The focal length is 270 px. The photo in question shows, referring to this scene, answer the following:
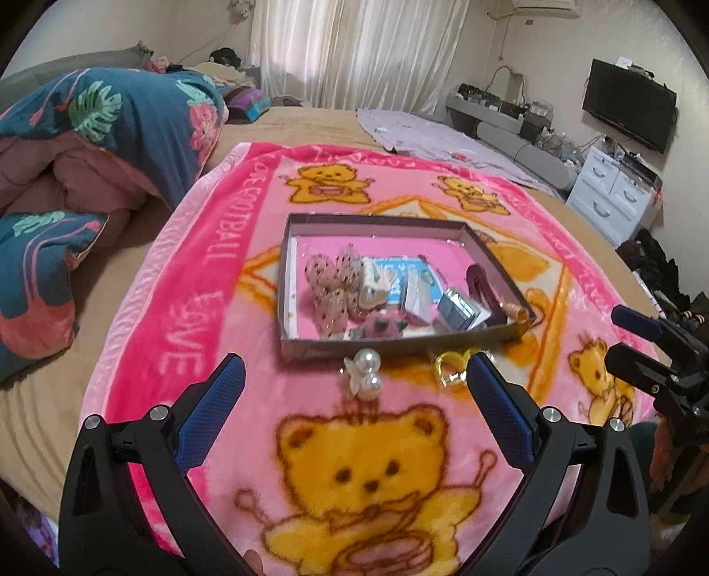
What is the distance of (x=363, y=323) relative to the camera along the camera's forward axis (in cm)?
30.1

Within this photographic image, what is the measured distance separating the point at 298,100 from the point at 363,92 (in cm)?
64.7

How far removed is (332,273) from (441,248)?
0.719ft

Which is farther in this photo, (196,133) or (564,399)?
(196,133)

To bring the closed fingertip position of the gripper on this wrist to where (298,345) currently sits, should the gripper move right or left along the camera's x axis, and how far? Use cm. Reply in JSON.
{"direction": "left", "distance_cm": 4.8}

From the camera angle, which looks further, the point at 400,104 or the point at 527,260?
the point at 400,104

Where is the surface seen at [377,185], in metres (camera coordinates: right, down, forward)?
(0.054, -0.219, 0.588)

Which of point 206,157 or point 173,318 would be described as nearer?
point 173,318

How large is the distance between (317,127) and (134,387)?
1.106 meters

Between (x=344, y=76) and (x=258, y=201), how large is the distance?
241.4 centimetres

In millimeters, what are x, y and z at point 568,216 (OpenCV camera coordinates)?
(776, -239, 741)

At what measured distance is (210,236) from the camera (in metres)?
0.383

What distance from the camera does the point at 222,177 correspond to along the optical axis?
50.4cm

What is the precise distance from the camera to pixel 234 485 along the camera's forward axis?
155 mm

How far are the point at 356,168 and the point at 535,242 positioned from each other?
471 mm

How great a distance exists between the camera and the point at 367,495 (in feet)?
0.540

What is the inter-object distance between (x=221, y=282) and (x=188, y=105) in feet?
1.196

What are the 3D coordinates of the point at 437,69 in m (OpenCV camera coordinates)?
(0.878, -2.223, 2.112)

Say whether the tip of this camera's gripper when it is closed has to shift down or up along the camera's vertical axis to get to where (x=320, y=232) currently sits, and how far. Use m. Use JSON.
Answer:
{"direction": "up", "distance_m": 0.112}

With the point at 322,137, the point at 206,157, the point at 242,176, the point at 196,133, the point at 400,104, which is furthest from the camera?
the point at 400,104

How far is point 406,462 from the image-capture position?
18.9 cm

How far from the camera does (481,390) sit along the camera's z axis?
94mm

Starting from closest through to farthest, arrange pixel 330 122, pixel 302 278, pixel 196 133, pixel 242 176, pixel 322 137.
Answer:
pixel 302 278 → pixel 196 133 → pixel 242 176 → pixel 322 137 → pixel 330 122

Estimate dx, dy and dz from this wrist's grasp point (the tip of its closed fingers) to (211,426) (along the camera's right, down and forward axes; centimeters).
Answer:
(-4.8, 1.4, -5.6)

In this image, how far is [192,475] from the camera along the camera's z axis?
0.510ft

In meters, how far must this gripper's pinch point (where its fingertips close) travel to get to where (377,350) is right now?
0.128

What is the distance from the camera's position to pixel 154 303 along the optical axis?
0.275 m
